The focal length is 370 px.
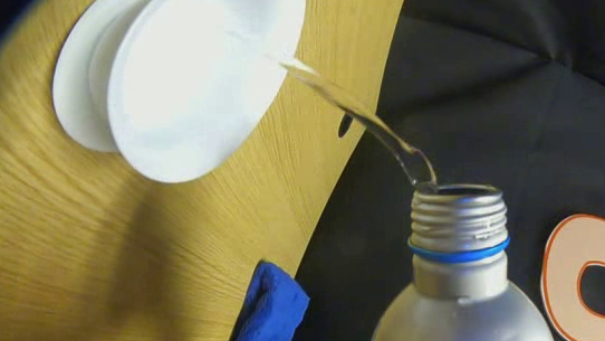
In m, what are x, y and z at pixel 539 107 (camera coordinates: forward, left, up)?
(0.618, -0.462, 0.174)

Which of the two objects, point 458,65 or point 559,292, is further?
point 458,65

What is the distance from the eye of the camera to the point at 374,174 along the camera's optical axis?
55.4 centimetres

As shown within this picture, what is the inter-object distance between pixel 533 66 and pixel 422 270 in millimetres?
855

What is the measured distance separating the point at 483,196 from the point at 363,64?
456mm

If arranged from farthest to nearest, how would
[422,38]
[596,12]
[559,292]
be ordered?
[422,38] → [596,12] → [559,292]

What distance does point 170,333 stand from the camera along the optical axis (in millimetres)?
185

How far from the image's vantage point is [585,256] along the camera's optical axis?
0.40 metres

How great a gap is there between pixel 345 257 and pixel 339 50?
0.31m

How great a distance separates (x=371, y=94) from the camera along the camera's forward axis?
2.072 ft

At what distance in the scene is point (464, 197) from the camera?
78mm

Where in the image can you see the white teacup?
[205, 64]

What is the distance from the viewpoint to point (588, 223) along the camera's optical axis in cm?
43.9

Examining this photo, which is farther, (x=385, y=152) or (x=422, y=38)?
(x=422, y=38)

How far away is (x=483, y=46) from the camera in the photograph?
2.494 ft

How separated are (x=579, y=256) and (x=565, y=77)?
1.724ft

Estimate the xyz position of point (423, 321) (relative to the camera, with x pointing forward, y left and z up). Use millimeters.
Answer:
(81, -30, -44)

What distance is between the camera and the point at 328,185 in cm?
52.9
